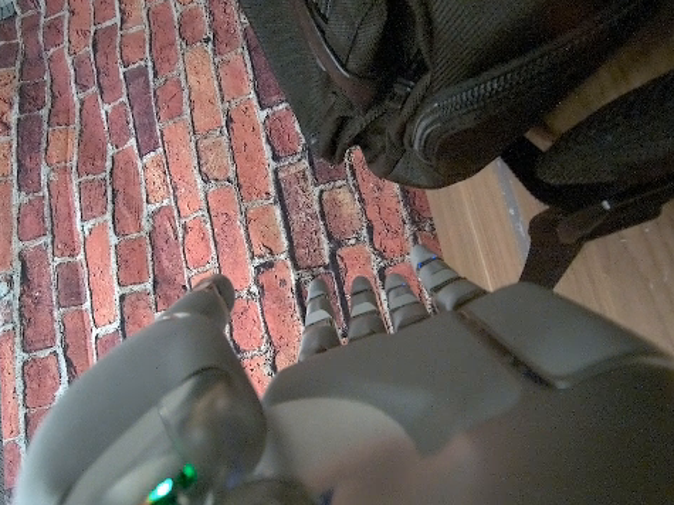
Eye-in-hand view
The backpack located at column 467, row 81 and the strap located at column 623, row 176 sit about 5.5 centimeters from each other.
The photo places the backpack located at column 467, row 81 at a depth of 11.8 centimeters.
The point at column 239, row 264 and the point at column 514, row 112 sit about 48.6 centimeters from each other.
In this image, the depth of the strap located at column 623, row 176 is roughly 9.4 centimeters.
